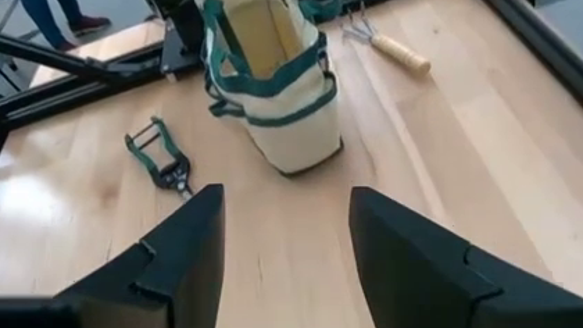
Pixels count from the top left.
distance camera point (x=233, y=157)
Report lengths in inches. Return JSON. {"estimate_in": 19.9}
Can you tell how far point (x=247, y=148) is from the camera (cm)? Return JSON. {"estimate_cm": 51.1}
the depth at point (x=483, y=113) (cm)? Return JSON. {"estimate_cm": 45.1}
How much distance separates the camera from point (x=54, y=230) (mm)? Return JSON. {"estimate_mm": 514}
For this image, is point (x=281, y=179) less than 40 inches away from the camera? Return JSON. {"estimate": true}
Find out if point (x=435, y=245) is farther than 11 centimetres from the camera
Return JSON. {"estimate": false}
